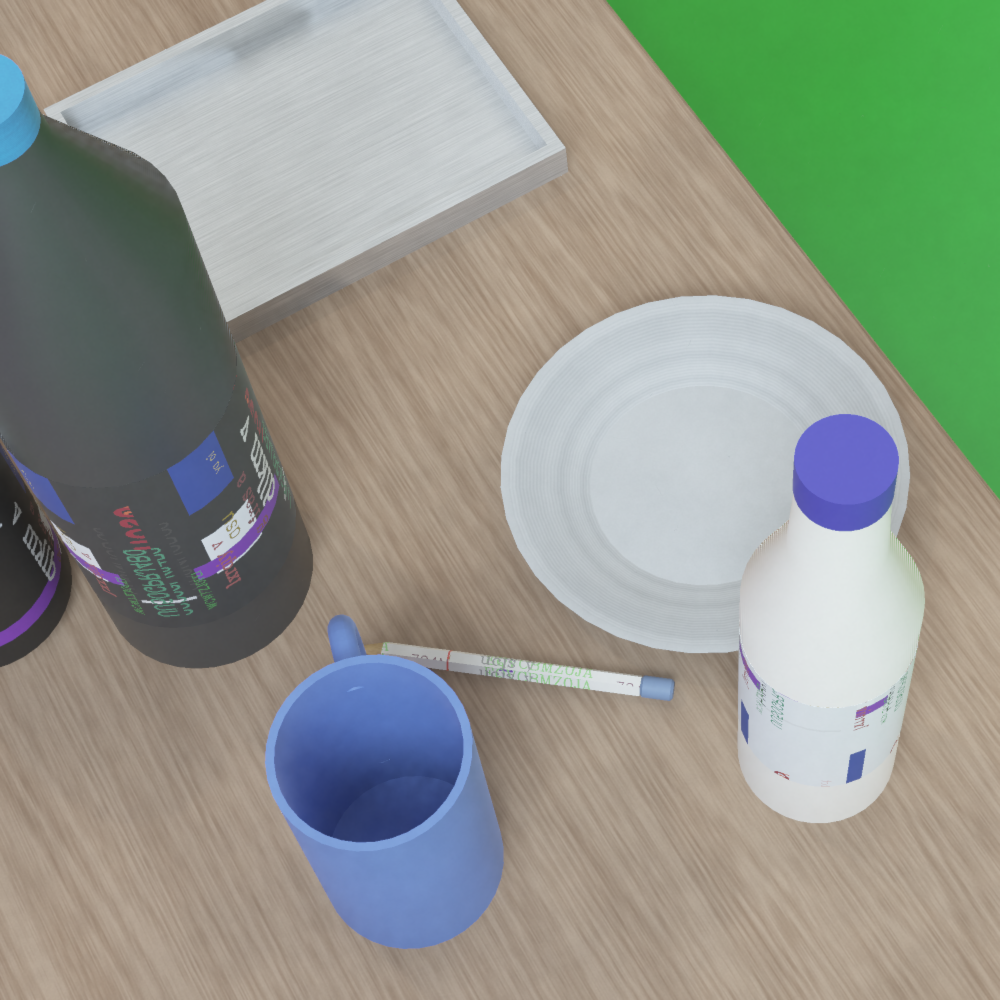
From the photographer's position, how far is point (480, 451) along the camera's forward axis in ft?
2.913

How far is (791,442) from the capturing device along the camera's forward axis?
0.871 m

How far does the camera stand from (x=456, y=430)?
2.932 ft

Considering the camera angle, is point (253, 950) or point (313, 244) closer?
point (253, 950)

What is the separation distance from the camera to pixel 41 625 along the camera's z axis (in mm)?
850

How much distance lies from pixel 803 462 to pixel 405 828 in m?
0.271

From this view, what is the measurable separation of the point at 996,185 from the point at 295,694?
1087mm

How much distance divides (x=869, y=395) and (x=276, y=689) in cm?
26.9

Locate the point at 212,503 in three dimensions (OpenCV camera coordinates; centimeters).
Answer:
(-10.2, 0.1, 75.1)

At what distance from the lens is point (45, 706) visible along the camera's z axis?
33.52 inches

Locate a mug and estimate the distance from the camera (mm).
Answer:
(382, 783), 818 mm

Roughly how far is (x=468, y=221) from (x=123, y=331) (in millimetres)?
318

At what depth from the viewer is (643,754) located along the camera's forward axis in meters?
0.818

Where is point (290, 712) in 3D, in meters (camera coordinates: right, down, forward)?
(-0.071, 0.072, 0.718)

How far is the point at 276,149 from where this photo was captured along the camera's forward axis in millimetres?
969

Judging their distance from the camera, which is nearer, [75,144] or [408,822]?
[75,144]

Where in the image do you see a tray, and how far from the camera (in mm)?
(324, 141), 969 mm

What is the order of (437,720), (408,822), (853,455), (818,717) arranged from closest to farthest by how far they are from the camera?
1. (853,455)
2. (818,717)
3. (437,720)
4. (408,822)

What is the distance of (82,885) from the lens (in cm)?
81.4
